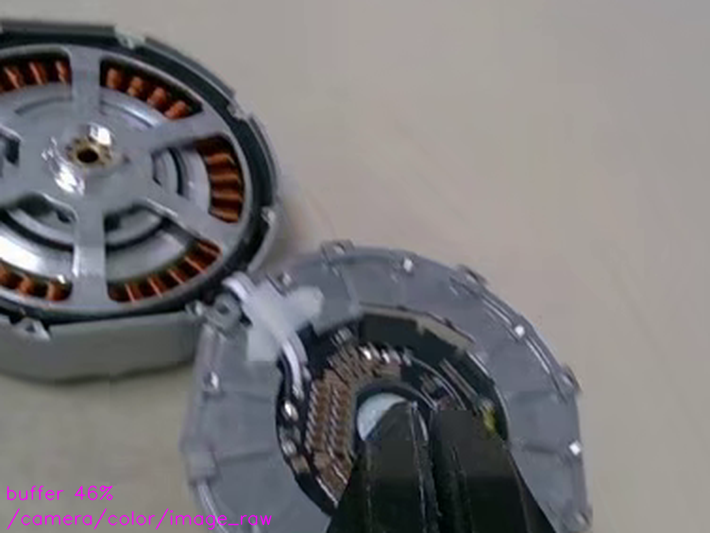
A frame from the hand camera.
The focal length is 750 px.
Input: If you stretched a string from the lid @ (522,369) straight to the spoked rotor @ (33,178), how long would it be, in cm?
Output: Looks like 11 cm.
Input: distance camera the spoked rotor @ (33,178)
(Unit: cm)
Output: The spoked rotor @ (33,178) sits about 16 cm away.
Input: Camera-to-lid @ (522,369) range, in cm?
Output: Around 15 cm.
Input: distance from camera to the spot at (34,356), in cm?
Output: I'd say 15 cm.
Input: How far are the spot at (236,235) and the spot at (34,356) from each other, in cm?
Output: It's about 5 cm.
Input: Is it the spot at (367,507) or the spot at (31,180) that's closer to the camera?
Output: It's the spot at (367,507).
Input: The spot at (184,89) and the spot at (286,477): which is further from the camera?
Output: The spot at (184,89), it's more distant.
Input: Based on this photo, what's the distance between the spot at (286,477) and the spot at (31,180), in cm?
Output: Estimated: 8 cm.
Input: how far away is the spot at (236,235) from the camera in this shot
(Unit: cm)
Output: I'd estimate 17 cm.
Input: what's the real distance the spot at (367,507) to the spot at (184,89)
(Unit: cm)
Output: That's roughly 13 cm.
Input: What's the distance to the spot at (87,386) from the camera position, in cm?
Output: About 16 cm from the camera.
